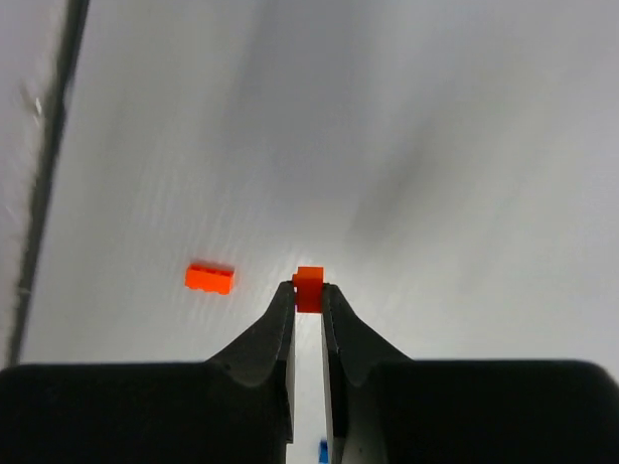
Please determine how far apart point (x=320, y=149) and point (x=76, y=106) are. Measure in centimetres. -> 11.9
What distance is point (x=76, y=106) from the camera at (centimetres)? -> 19.2
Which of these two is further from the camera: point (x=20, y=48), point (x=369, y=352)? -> point (x=20, y=48)
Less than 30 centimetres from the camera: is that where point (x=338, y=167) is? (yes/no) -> yes
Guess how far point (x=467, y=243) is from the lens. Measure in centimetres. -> 20.7
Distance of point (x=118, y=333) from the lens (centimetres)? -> 22.4
